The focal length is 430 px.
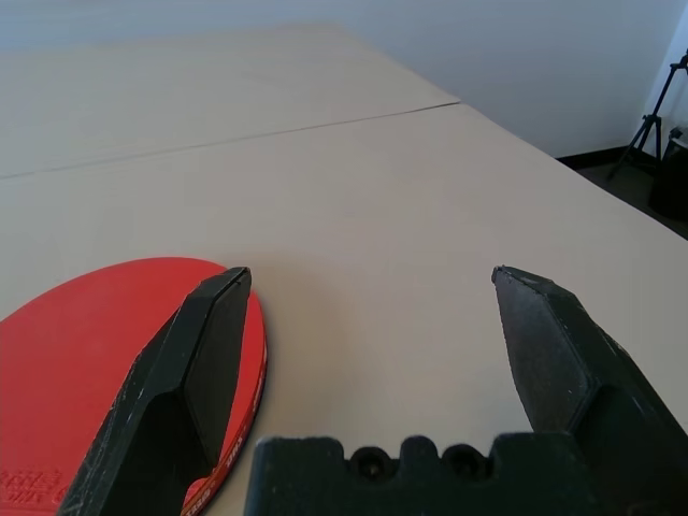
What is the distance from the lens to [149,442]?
72mm

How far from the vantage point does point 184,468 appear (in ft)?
0.267

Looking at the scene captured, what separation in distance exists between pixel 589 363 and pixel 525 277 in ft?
0.109

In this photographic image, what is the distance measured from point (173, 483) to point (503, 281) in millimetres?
93

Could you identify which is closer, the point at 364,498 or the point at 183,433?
the point at 364,498

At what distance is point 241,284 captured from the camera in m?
0.115

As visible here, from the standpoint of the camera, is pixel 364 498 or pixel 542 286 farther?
pixel 542 286

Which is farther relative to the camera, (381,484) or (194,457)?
(194,457)

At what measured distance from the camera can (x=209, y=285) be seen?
10.7 cm

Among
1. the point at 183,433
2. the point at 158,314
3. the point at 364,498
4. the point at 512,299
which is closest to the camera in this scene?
the point at 364,498

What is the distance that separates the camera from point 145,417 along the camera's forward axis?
0.071 metres

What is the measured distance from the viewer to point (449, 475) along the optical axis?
0.190ft

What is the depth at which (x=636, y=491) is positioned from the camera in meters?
0.069

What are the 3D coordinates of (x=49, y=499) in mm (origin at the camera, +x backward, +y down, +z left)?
(-139, 81, 96)

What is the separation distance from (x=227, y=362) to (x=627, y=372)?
8.3cm

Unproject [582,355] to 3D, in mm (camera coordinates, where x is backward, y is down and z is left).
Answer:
(-80, 19, -47)

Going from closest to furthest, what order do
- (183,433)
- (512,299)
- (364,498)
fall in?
(364,498) < (183,433) < (512,299)

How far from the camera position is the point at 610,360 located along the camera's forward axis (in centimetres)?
7.9

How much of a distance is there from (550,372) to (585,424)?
13 mm

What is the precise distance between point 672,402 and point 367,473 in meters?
0.148

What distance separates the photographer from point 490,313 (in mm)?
193

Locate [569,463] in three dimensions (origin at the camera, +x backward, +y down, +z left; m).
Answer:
(-0.059, 0.029, -0.032)

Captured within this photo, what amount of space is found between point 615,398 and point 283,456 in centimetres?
5.9
